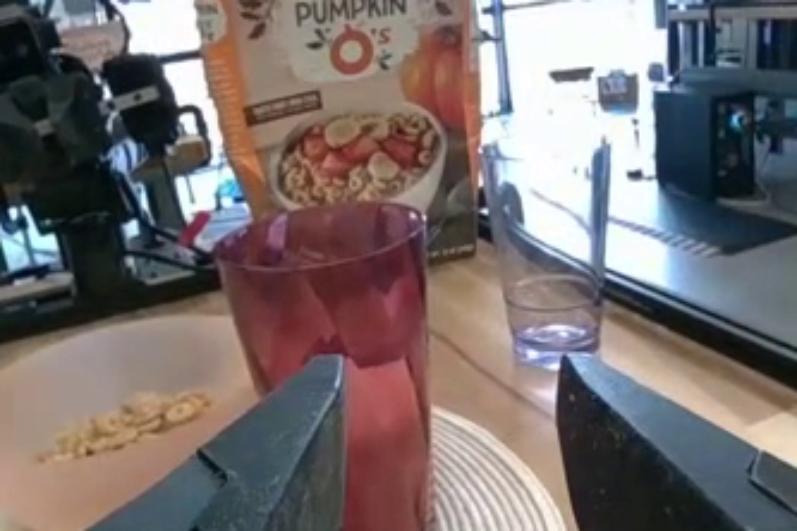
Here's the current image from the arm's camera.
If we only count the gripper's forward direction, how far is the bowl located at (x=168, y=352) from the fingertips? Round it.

37 centimeters

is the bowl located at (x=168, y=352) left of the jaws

Yes

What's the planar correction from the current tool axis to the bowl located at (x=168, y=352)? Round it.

Left 17 centimeters, down 18 centimeters

